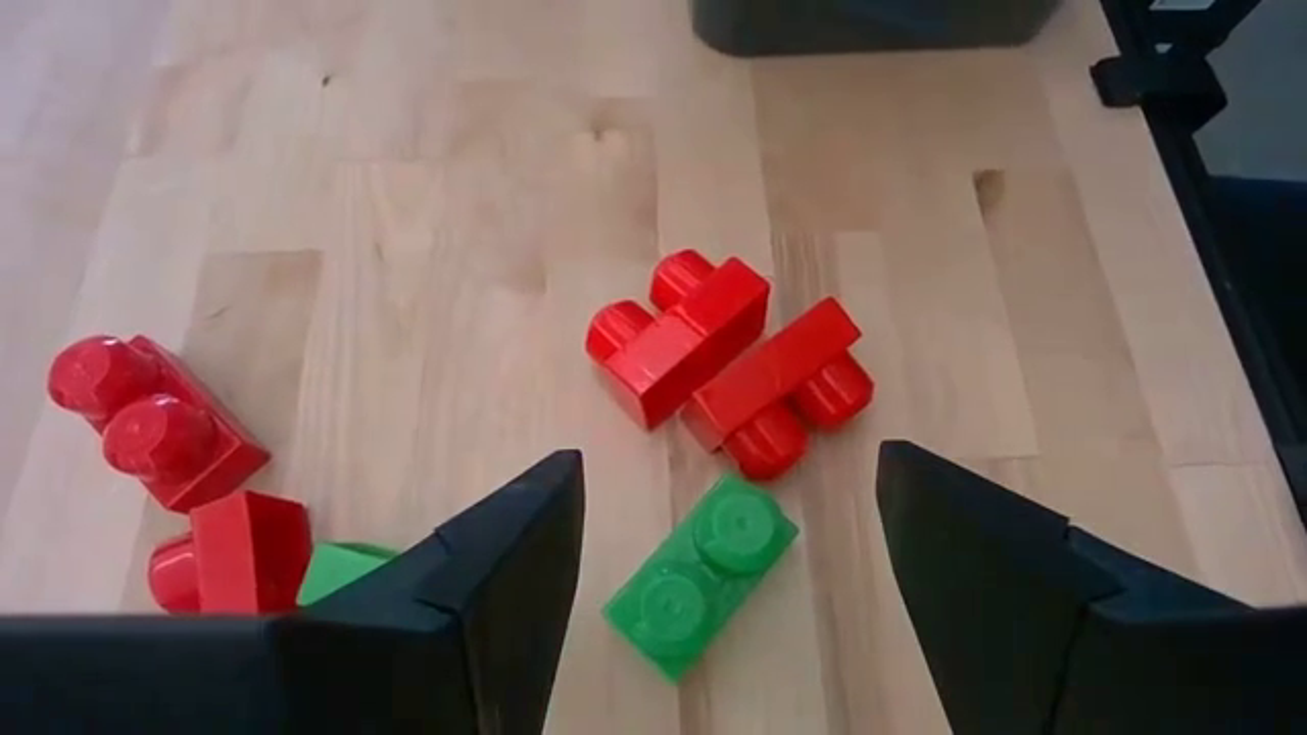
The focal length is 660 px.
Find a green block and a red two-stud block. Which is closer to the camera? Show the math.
Green block: pixel (687, 591), depth ≈ 18.9 cm
Red two-stud block: pixel (801, 376), depth ≈ 22.4 cm
Comparison: 18.9 < 22.4
Closer to the camera: green block
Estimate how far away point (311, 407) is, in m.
0.25
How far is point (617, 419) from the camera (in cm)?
24.9
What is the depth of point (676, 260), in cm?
24.9
